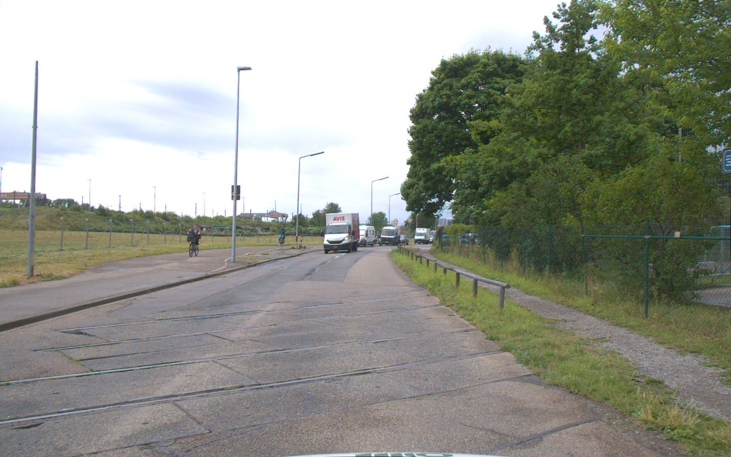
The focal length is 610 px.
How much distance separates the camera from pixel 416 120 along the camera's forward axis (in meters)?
44.7

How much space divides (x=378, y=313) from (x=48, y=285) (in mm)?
8983

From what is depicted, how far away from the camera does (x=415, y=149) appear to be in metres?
43.8

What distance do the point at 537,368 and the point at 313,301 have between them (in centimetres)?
758

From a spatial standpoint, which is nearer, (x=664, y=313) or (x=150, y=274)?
(x=664, y=313)

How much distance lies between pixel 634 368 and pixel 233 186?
2381 cm

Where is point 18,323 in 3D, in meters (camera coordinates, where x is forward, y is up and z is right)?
(9.40, -1.45, -5.40)

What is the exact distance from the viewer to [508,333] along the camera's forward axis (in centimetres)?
915

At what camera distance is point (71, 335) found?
9.16 meters

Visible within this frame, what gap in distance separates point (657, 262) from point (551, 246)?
20.3 ft

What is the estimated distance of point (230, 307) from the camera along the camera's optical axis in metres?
12.5

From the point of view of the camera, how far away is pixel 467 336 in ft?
29.6

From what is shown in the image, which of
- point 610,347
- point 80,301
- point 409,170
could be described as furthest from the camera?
point 409,170

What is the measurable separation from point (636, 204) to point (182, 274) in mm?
13864

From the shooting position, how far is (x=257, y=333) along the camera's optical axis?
934 cm

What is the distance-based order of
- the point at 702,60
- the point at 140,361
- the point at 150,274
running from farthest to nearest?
1. the point at 150,274
2. the point at 702,60
3. the point at 140,361

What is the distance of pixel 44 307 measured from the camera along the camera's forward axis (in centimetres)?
1120

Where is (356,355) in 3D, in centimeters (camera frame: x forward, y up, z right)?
(763, -155, -18)

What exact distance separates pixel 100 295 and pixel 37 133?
205 inches

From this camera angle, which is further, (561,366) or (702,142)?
(702,142)

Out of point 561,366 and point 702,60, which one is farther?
point 702,60

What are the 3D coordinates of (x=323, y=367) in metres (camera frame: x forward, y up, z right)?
(7.04, -1.55, -0.55)

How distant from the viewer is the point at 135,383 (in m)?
6.20
